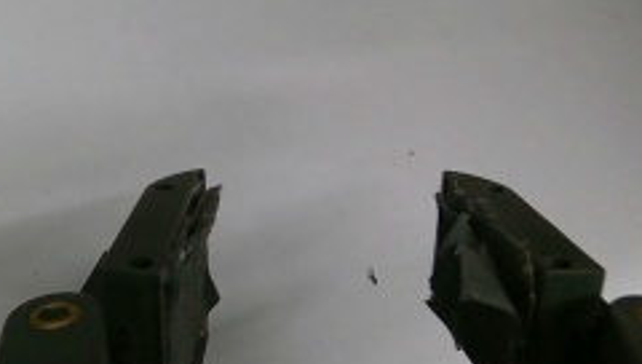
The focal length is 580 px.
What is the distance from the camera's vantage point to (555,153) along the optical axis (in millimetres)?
222

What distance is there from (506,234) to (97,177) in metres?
0.101

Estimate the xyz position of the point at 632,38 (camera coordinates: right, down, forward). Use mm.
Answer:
(145, -67, 283)

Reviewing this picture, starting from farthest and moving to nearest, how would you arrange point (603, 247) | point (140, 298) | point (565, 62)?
1. point (565, 62)
2. point (603, 247)
3. point (140, 298)

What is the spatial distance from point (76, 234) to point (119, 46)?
5.8cm

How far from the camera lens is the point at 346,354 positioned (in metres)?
0.150

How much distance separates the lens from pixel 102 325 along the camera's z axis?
0.067m

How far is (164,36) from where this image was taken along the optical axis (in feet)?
0.556

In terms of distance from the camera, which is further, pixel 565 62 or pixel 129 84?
pixel 565 62

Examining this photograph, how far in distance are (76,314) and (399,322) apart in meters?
0.109

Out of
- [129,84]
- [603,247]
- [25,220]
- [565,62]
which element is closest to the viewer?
[25,220]

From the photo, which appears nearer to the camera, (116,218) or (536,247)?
(536,247)

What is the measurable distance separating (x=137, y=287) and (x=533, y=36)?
223mm

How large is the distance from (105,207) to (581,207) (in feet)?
0.538

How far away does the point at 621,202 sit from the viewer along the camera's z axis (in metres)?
0.226

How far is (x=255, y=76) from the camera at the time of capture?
17.8 cm

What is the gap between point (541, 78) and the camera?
0.239 metres

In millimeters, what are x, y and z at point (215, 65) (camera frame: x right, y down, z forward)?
(-32, -35, 173)

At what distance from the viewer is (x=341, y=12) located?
8.12 inches

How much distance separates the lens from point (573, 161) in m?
0.224

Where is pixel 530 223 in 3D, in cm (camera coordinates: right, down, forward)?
(3.1, 0.6, 8.9)

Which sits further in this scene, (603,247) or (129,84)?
(603,247)

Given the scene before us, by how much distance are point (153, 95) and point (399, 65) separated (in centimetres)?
9.0
